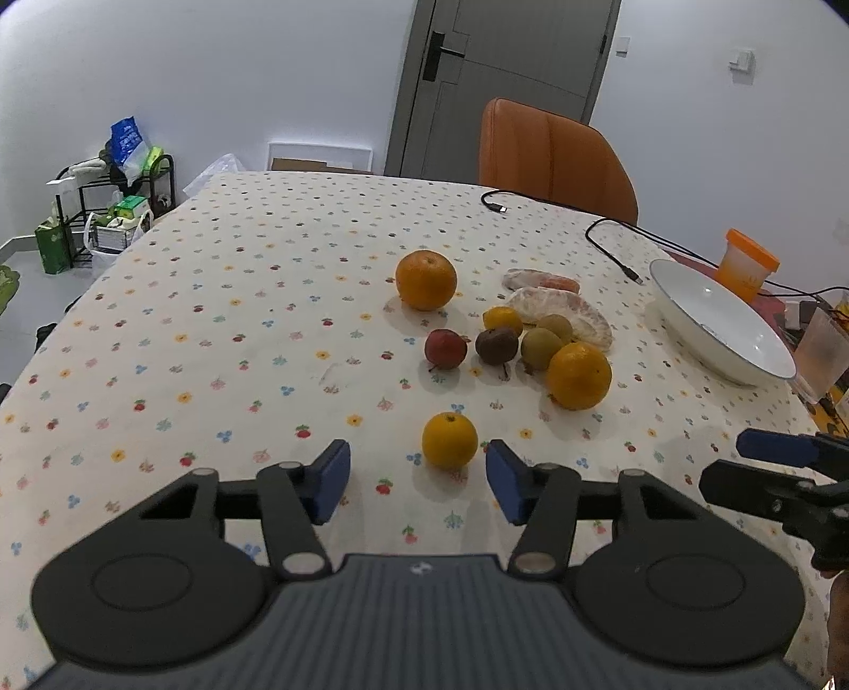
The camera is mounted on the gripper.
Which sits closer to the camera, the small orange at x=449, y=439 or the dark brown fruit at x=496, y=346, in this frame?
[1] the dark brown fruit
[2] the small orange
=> [2]
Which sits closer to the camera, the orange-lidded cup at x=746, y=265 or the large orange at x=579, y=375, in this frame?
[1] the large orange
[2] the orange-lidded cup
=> [1]
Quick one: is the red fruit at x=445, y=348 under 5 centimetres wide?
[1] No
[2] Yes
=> [2]
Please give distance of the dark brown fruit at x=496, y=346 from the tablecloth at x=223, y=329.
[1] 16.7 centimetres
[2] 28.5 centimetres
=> [1]
